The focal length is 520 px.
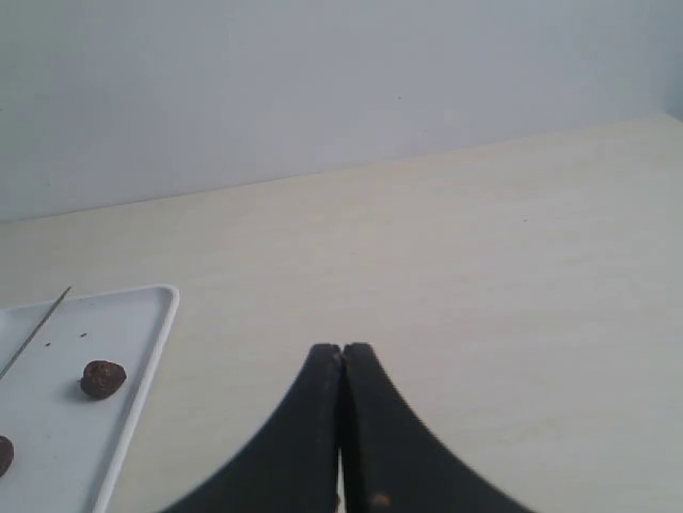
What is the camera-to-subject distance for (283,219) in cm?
59.4

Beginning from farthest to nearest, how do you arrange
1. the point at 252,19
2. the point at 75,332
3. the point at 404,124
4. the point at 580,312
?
1. the point at 404,124
2. the point at 252,19
3. the point at 75,332
4. the point at 580,312

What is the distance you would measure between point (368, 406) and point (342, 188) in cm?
55.8

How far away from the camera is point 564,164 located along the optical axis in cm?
60.3

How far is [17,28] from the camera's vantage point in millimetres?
571

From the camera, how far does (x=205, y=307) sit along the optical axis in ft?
1.543

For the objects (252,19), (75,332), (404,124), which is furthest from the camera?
(404,124)

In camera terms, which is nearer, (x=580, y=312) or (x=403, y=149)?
(x=580, y=312)

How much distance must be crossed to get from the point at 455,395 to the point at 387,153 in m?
0.393

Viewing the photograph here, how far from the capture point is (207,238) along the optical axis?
22.85 inches

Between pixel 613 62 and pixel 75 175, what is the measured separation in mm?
671

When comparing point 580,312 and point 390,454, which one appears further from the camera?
point 580,312

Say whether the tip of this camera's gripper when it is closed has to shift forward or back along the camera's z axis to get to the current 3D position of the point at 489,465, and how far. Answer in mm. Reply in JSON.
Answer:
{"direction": "forward", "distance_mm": 179}

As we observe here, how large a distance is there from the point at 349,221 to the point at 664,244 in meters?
0.289

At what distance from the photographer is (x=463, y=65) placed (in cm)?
61.8

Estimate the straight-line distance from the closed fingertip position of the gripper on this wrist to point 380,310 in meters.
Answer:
0.313

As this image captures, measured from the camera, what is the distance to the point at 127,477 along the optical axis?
1.075 feet

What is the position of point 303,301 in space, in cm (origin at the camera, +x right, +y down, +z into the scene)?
(-3.1, 5.8, 45.5)

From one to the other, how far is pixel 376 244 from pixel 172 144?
304 mm

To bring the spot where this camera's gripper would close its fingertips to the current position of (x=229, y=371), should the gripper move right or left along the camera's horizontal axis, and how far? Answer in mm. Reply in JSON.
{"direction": "left", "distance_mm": 81}

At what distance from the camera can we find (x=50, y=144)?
64.9cm

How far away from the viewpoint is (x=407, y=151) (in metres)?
0.676

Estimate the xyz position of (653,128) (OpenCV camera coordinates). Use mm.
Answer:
(384, -129, 649)

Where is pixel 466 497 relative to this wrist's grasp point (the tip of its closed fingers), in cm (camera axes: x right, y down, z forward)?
(1.6, 0.0, -5.6)

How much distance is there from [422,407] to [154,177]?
19.04 inches

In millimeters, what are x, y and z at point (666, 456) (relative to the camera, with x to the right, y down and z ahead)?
(177, 120, 287)
